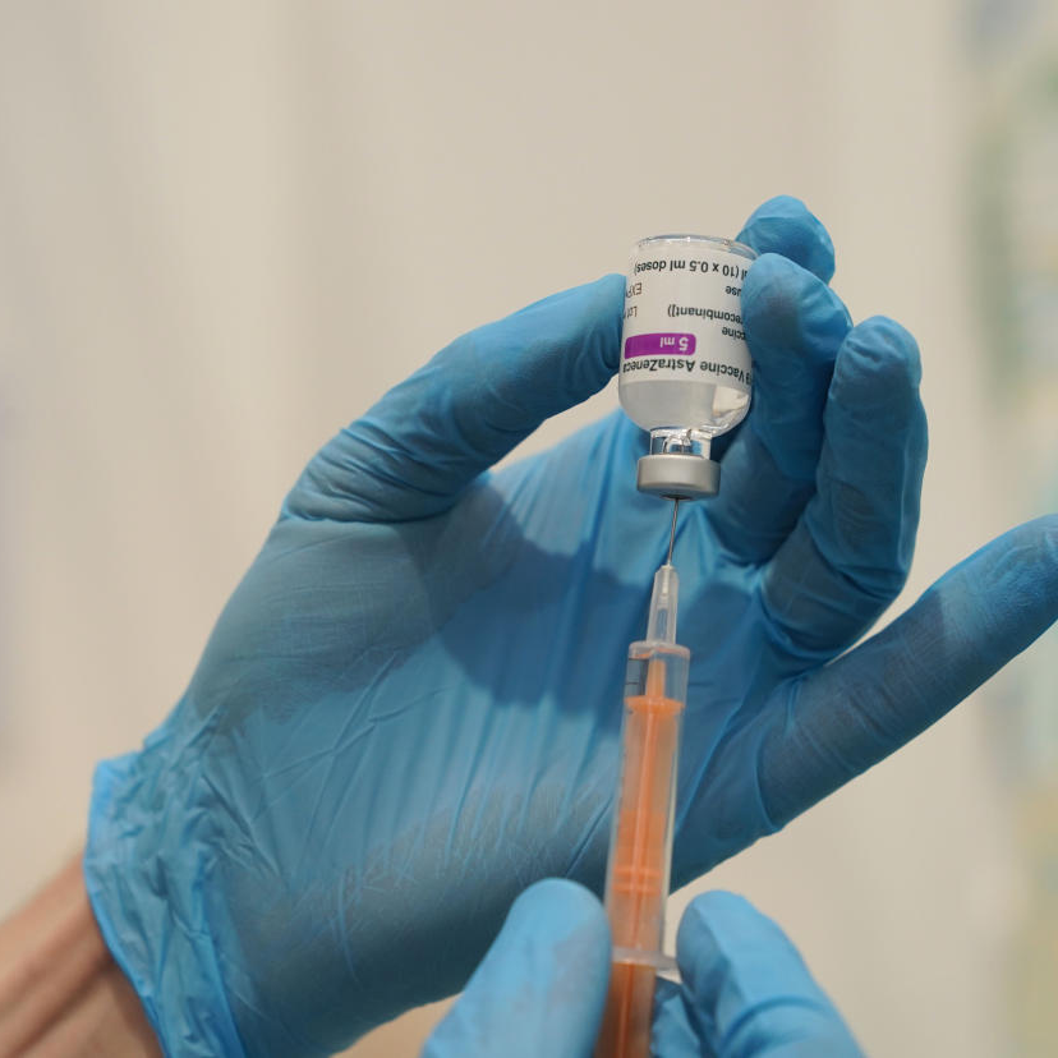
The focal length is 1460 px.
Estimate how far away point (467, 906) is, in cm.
28.6
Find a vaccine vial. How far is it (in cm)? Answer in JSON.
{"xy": [684, 355], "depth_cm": 24.6}
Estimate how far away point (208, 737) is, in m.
0.30
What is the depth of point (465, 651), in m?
0.31
